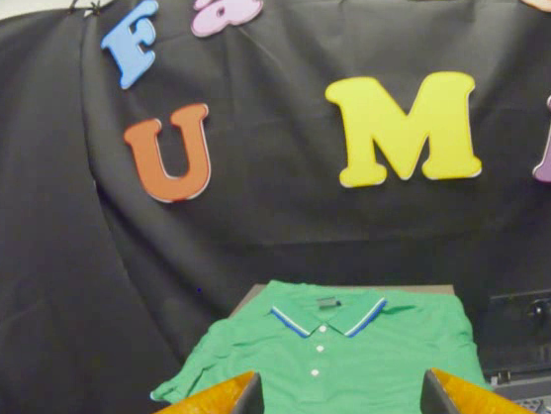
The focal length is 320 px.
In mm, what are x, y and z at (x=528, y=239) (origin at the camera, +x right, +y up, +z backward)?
(697, -78, -680)

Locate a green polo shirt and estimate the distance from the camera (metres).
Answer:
[337,358], 0.342 metres

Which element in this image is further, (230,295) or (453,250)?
(230,295)

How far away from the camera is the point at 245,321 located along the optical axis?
0.465 metres

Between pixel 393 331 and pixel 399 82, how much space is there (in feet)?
2.063

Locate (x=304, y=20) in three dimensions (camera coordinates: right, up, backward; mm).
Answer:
(35, 559, -685)

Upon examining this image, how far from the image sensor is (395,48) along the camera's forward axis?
64.4 cm

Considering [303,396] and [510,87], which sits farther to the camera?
[510,87]

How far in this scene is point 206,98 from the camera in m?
0.839

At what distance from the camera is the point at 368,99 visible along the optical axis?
703 millimetres

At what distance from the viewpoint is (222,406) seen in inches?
4.00

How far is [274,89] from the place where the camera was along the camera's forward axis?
2.528 feet

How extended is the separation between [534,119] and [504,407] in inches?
32.93

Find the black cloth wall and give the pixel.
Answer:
[1,287]

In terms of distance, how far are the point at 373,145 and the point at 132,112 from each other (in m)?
0.759

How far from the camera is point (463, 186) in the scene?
27.79 inches

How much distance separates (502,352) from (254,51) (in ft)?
3.152

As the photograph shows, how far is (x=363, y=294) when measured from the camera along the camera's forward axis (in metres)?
0.459
